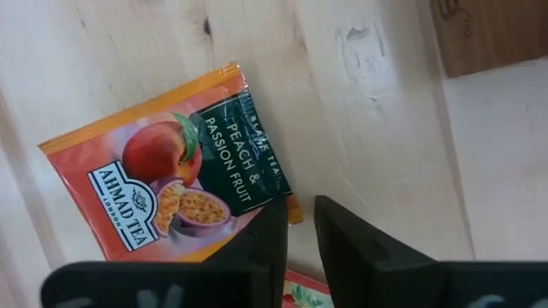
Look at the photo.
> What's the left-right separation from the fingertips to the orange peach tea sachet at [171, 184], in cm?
Probably 5 cm left.
